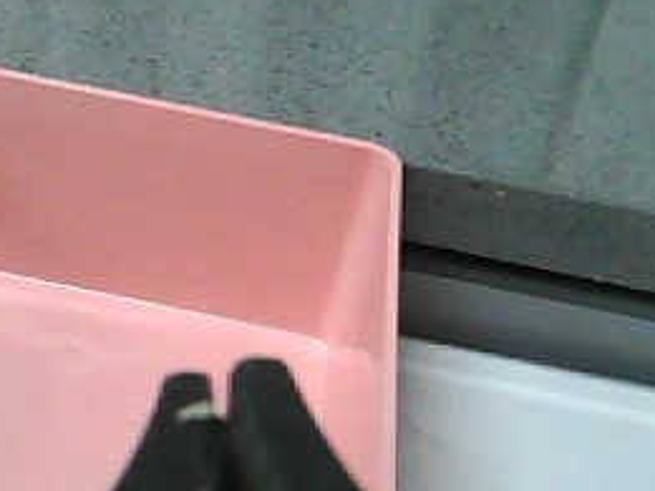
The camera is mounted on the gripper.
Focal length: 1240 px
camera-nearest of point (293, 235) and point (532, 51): point (293, 235)
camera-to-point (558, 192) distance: 54.4 cm
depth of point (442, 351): 59.0 cm
